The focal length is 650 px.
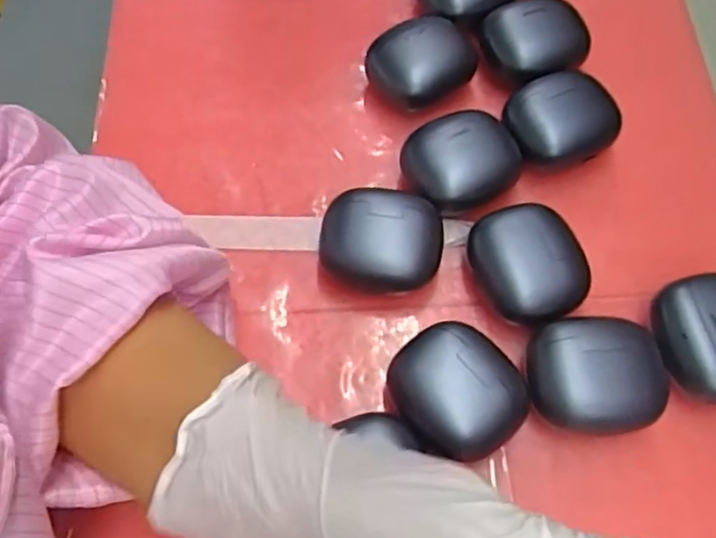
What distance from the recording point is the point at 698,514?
271 millimetres

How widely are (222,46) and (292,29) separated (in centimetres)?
4.2

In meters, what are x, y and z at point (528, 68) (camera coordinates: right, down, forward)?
(0.091, -0.107, 0.348)

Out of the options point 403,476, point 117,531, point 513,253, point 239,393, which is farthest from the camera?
point 513,253

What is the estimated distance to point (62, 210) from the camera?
9.62 inches

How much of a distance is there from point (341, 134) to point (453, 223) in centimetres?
8.5

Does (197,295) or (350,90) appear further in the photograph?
(350,90)

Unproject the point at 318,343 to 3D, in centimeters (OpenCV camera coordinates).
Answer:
(-1.9, 3.5, 30.6)

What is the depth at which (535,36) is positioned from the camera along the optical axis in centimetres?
35.2

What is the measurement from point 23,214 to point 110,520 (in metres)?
0.13

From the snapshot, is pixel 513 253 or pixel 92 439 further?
pixel 513 253

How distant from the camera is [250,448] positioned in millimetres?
178

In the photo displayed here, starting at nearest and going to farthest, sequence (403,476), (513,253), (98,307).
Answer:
1. (403,476)
2. (98,307)
3. (513,253)

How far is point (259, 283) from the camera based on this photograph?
31.9cm

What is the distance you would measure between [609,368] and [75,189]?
225 millimetres

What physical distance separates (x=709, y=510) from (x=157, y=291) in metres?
0.24

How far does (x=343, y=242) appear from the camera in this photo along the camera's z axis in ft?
0.99

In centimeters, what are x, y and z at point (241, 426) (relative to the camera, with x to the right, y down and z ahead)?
(-3.3, 4.5, 18.4)

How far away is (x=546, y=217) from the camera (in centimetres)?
29.8

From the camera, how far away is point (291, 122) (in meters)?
0.36

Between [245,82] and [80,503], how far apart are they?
0.24 m

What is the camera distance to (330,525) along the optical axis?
0.534ft

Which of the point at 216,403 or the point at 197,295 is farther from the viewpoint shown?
the point at 197,295
